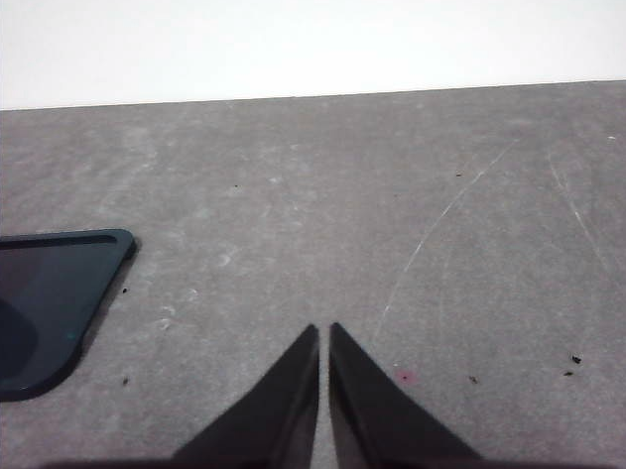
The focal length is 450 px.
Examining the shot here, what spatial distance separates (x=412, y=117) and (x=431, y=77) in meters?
0.125

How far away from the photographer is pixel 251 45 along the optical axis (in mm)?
641

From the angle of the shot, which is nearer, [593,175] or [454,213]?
[454,213]

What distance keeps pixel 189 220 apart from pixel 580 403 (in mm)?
315

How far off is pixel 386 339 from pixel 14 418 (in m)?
0.208

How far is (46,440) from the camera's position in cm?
22.9

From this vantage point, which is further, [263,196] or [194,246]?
[263,196]

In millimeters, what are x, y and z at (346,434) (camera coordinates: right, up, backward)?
(7, -42, -93)

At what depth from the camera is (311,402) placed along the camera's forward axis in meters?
0.102

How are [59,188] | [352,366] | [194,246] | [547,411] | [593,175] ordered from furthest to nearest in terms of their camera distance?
[59,188] → [593,175] → [194,246] → [547,411] → [352,366]

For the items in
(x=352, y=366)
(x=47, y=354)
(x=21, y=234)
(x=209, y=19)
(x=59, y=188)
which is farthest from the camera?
(x=209, y=19)

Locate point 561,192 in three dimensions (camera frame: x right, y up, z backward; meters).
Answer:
(0.225, 0.038, -0.403)

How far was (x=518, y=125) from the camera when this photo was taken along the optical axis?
0.540 meters

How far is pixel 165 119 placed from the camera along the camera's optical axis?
62.2cm

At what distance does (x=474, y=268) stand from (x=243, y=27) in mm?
488

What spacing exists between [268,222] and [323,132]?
21.2 centimetres

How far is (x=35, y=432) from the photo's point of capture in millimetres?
233

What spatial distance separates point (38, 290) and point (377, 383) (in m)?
0.316

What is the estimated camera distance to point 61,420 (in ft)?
0.781

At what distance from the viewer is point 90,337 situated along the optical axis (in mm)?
287

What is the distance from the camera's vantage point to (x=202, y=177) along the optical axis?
0.467m

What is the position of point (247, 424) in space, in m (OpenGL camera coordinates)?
(-0.011, -0.032, -0.075)

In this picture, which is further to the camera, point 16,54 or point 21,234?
point 16,54
